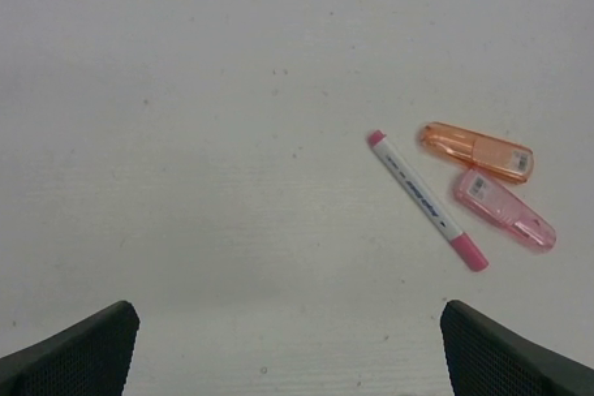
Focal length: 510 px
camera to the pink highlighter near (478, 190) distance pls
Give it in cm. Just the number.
35.3
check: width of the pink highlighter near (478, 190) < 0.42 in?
no
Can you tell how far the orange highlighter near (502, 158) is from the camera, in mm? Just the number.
359
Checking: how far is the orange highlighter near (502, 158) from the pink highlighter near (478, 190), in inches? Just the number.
1.2
